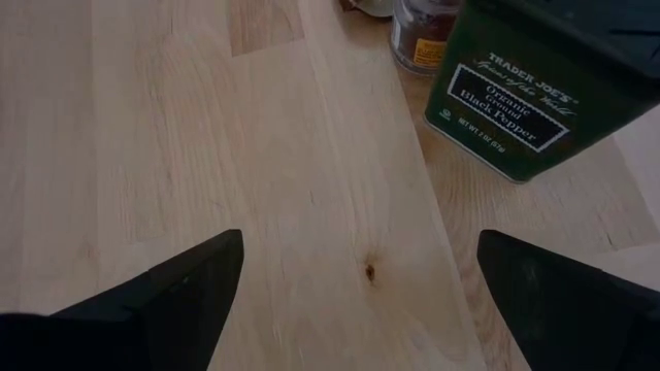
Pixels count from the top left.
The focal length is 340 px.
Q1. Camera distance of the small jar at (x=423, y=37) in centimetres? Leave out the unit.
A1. 14.6

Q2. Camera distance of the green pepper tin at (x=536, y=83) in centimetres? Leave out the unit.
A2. 10.1

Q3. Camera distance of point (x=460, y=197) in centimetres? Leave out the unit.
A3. 15.6

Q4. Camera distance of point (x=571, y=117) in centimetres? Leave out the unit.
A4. 10.3

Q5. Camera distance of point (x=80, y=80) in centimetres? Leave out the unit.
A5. 19.9

